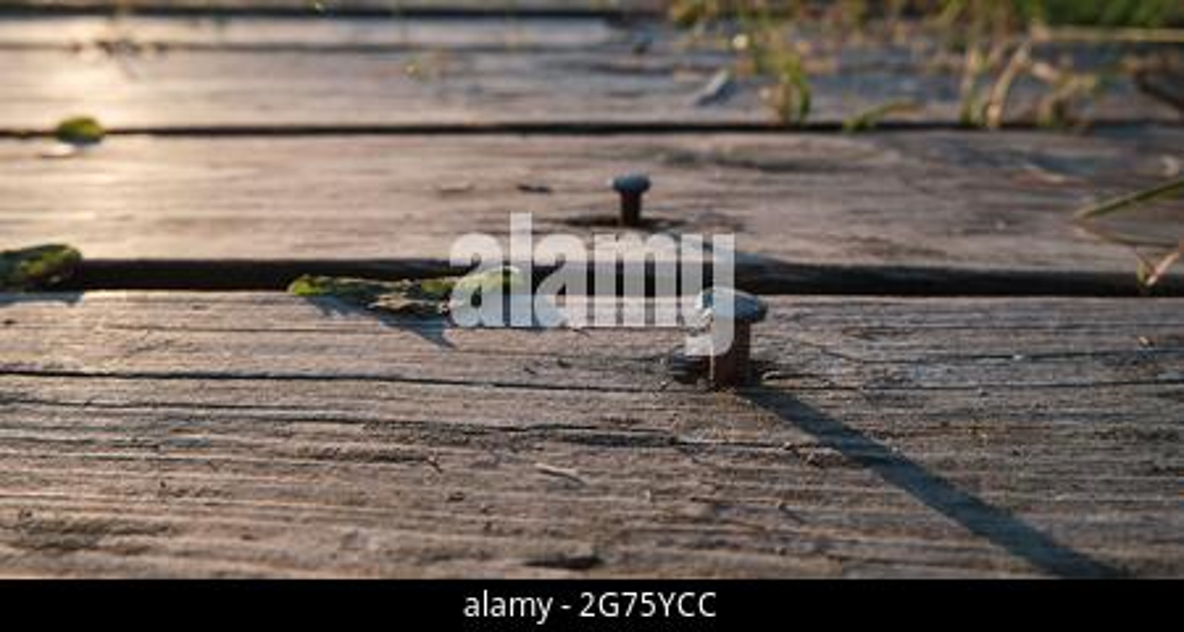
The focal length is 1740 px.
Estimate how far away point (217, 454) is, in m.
0.314
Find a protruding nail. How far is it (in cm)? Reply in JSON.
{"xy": [740, 335], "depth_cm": 33.4}
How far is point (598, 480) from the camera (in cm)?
30.7
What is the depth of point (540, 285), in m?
0.386
